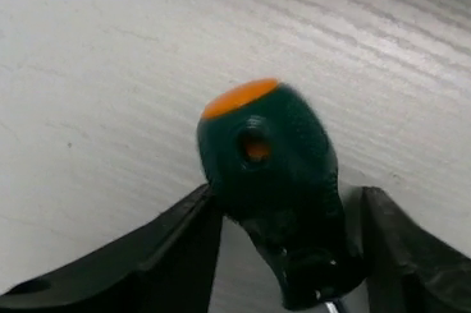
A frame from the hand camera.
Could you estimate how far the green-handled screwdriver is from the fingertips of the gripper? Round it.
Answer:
3 cm.
